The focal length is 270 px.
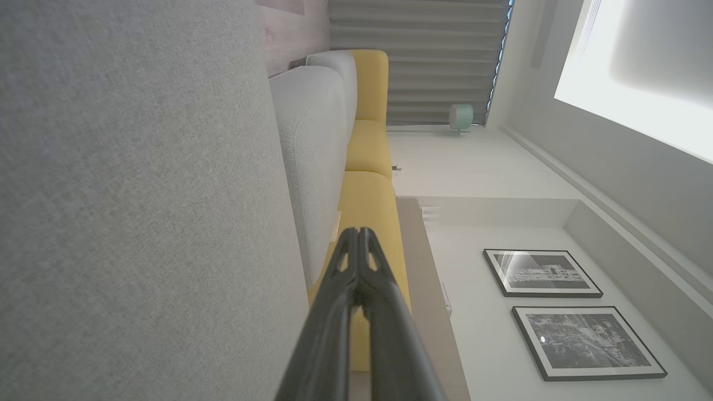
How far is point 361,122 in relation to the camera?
2.710 metres

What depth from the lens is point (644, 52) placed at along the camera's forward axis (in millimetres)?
1841

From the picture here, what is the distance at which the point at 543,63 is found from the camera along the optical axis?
293.0 cm

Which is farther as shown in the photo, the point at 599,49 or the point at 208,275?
the point at 599,49

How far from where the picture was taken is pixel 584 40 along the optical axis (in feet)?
7.789

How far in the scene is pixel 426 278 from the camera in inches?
56.18

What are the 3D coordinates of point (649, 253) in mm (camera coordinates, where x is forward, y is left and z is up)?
(1568, -1786, -249)

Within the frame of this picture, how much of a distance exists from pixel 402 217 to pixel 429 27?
2625mm

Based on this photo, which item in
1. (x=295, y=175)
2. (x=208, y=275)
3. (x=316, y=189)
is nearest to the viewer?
(x=208, y=275)

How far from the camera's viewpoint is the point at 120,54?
0.430 feet

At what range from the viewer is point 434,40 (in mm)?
3256

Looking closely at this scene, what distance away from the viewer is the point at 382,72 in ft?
8.867

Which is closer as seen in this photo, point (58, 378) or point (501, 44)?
point (58, 378)

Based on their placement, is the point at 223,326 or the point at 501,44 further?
the point at 501,44

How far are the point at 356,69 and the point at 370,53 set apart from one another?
215 mm

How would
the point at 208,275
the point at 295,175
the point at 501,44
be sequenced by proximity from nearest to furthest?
the point at 208,275
the point at 295,175
the point at 501,44

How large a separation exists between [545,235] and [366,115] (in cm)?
198.2

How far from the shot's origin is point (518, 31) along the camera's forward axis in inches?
123.44

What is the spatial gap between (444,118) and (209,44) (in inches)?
156.62

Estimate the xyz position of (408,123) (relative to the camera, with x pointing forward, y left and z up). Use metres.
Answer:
(3.809, -0.734, 1.249)

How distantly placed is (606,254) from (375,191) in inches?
66.16

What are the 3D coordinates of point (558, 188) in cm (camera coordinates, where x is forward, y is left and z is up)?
(224.2, -169.8, 20.0)

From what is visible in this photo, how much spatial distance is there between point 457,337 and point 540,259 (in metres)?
0.937
